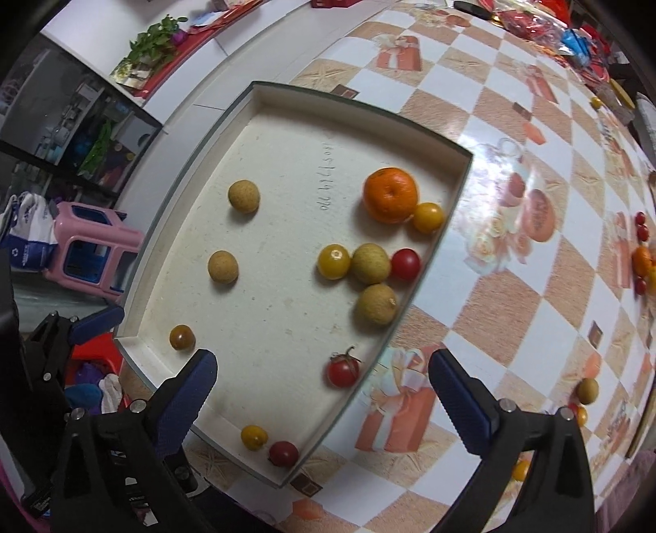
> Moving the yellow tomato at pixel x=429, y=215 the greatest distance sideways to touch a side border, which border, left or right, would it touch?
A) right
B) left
B
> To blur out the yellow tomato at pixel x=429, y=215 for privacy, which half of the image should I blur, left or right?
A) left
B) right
B
